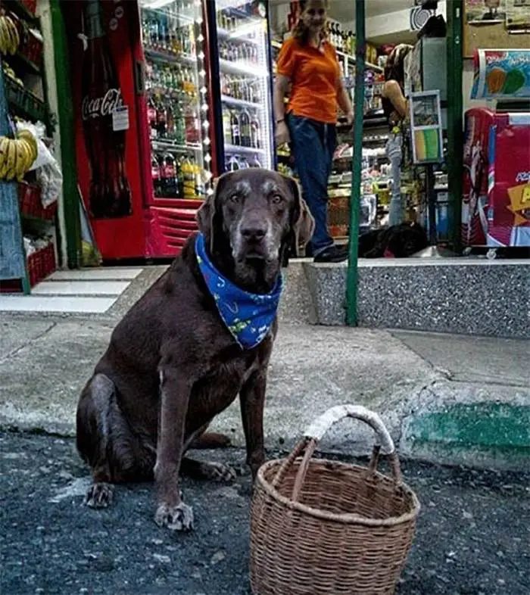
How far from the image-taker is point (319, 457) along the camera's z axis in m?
2.51

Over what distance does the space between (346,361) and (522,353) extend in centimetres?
89

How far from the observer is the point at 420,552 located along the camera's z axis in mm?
1822

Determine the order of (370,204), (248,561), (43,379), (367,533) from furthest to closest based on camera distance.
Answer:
(370,204)
(43,379)
(248,561)
(367,533)

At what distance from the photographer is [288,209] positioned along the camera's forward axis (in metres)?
2.04

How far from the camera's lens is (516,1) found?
492 cm

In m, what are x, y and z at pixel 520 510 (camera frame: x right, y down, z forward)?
(0.76, 0.63, 2.12)

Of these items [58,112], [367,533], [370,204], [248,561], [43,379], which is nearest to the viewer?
[367,533]

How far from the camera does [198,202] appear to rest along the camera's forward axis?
593 centimetres

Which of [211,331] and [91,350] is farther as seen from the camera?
[91,350]

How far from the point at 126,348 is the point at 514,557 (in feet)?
3.97

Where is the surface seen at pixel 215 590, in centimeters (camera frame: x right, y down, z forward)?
(-11, 65, 157)

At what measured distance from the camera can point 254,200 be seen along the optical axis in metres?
1.95

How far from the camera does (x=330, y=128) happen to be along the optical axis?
15.8 feet

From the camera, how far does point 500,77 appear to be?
4.39m

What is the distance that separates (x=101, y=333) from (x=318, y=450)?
5.47 feet

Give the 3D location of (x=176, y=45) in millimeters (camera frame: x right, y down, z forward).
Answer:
(-759, -2165, 6125)

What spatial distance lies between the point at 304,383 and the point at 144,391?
960 mm

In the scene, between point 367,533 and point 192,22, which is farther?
point 192,22

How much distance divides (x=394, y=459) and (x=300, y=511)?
1.03ft

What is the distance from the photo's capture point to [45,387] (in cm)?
286

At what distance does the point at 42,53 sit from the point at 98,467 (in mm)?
4452

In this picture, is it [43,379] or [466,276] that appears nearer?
[43,379]
